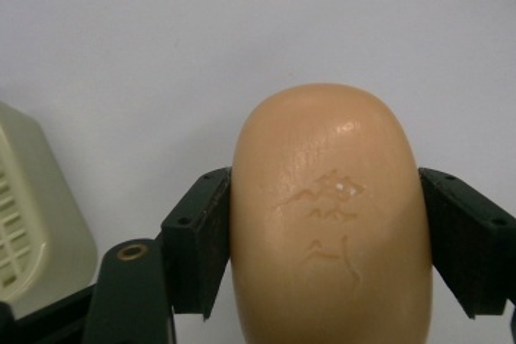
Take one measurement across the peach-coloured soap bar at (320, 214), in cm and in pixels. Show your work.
Physical span ≈ 5.1 cm
Opposite edges: (231, 214), (424, 214)
Apparent span = 424 - 231 = 193 px
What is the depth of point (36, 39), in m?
0.208
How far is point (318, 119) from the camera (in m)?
0.082
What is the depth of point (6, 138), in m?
0.150
